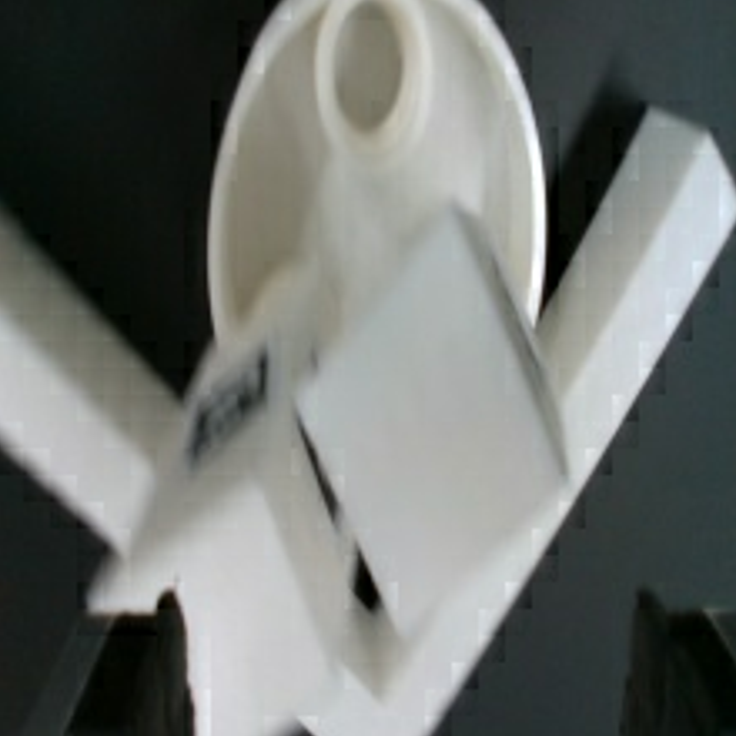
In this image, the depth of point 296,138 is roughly 0.165 metres.
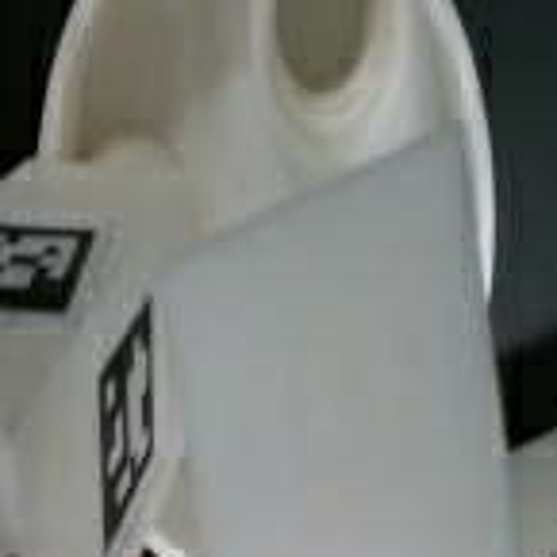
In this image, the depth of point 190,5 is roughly 0.139 metres.
